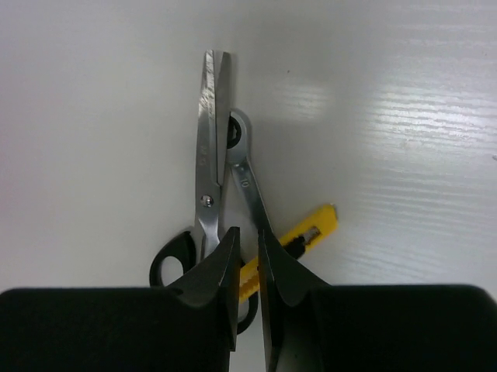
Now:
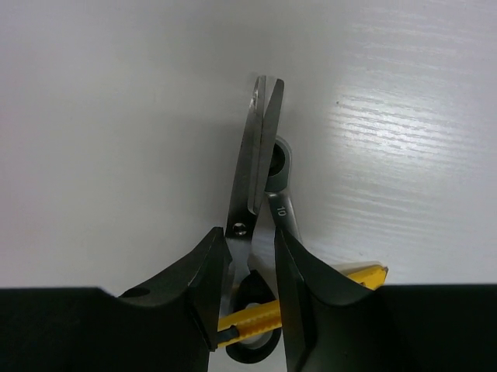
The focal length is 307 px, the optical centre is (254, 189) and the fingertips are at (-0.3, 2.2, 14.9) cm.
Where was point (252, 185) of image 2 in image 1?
[213, 160]
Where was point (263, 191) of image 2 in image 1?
[224, 164]
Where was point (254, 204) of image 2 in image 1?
[217, 177]
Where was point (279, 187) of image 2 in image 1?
[238, 159]
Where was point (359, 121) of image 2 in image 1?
[311, 88]
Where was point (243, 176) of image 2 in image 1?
[204, 153]
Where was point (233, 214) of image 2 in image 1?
[199, 189]
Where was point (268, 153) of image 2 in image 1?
[224, 127]
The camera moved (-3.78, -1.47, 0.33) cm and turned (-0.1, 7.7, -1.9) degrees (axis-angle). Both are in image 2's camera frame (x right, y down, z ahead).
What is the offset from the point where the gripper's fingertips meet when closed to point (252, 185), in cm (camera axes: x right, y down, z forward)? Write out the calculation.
Same point in image 1: (213, 160)
Lens distortion: small
Corrected for the turn = (213, 160) rotated by (0.1, -7.7, 1.9) degrees = (171, 157)
Disparity in x = 171 - 252 = -81 px
Pixels from centre = 171 - 254 = -83 px
Depth = (focal length × move right - pixels from centre × move ahead) / disparity = (307 × (-3.78) - (-83) × 0.33) / (-81) = (-1160.46 - (-27.39)) / (-81) = -1133.07 / (-81) = 14.0 cm
Right of the camera = (x - centre x) × depth / focal length = (252 - 254) × 14.0 / 307 = -0.1 cm
Down from the camera = (y - centre y) × depth / focal length = (185 - 189) × 14.0 / 307 = -0.2 cm
Offset = (right, down, depth) - fingertips = (-0.1, -0.2, 14.0) - (-0.3, 2.2, 14.9) = (0.2, -2.4, -0.9) cm
If I closed now, would that point be between the fingertips? no
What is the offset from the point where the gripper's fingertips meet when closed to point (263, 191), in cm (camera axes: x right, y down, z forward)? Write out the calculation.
Same point in image 1: (224, 164)
Lens distortion: small
Corrected for the turn = (224, 164) rotated by (0.1, -7.7, 1.9) degrees = (182, 161)
Disparity in x = 182 - 263 = -81 px
Pixels from centre = 182 - 254 = -72 px
Depth = (focal length × move right - pixels from centre × move ahead) / disparity = (307 × (-3.78) - (-72) × 0.33) / (-81) = (-1160.46 - (-23.76)) / (-81) = -1136.7 / (-81) = 14.0 cm
Right of the camera = (x - centre x) × depth / focal length = (263 - 254) × 14.0 / 307 = 0.4 cm
Down from the camera = (y - centre y) × depth / focal length = (191 - 189) × 14.0 / 307 = 0.1 cm
Offset = (right, down, depth) - fingertips = (0.4, 0.1, 14.0) - (-0.3, 2.2, 14.9) = (0.7, -2.1, -0.9) cm
If I closed now, would that point be between the fingertips? no
